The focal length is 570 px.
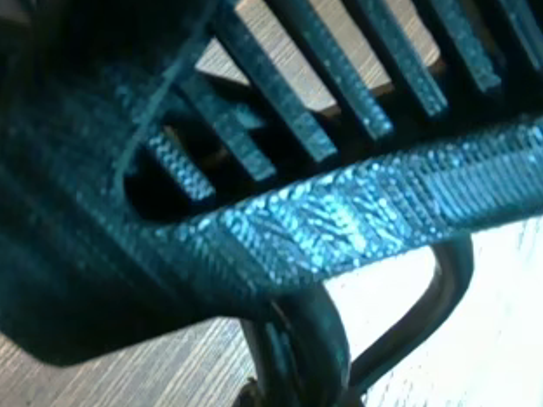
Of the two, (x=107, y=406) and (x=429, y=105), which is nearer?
(x=429, y=105)

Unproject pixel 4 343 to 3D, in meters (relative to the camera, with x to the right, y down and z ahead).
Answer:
(-0.098, 0.051, 0.210)

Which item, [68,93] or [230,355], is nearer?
[68,93]

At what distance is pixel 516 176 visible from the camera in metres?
0.05

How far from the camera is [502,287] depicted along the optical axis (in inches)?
14.62

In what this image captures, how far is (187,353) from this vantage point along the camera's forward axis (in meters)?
0.24

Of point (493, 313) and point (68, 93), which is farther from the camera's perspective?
point (493, 313)

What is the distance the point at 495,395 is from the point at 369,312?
4.43 inches

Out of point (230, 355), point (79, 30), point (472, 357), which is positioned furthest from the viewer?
point (472, 357)

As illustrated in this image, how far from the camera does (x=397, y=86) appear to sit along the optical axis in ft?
0.16

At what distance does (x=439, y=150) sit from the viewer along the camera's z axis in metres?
0.05

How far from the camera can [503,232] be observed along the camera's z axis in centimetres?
38.5

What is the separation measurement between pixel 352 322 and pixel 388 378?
0.04 metres

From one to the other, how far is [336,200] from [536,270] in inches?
15.70

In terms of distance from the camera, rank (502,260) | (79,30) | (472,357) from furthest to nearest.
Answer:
1. (502,260)
2. (472,357)
3. (79,30)

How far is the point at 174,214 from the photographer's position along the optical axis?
0.05 m

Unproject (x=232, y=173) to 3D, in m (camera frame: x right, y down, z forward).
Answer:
(-0.003, -0.002, 0.047)

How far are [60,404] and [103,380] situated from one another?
0.70 inches

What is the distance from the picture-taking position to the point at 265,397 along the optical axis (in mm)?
81

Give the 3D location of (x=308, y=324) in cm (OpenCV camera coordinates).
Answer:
(0.5, 1.7, 7.8)

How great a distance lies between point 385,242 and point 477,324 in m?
0.33

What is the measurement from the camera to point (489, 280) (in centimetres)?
36.5

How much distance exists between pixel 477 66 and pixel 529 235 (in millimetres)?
394
